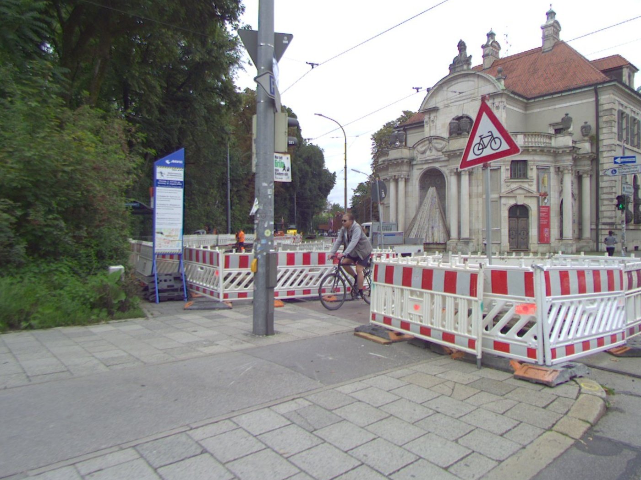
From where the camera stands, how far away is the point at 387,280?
21.7 ft

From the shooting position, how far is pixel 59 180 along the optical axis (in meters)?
9.42

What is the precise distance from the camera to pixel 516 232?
105ft

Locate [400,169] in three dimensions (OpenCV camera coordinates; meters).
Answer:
(6.48, -5.47, 36.70)

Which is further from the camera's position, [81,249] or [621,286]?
[81,249]

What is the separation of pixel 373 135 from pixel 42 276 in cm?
7193

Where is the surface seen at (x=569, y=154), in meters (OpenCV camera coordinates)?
(17.45, -5.76, 31.82)

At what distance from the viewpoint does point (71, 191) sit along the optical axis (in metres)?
8.73

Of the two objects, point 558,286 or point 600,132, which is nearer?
point 558,286

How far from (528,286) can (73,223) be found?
8274 millimetres

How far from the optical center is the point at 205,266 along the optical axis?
9.35 meters

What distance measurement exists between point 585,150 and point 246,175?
36859 millimetres

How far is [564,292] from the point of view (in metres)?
4.83

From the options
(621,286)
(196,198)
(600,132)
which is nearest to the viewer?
(621,286)

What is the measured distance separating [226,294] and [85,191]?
336cm

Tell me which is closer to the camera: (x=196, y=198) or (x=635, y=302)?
(x=635, y=302)

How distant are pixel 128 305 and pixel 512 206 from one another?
2903 cm

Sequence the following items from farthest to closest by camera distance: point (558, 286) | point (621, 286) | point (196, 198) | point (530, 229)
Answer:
1. point (196, 198)
2. point (530, 229)
3. point (621, 286)
4. point (558, 286)

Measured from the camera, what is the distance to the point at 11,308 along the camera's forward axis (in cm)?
657

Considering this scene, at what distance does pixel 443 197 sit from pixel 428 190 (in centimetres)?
125

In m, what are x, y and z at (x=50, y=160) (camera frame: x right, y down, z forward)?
(-4.83, -1.37, 8.05)

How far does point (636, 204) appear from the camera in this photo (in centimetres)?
3651

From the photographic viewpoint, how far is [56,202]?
8640 mm
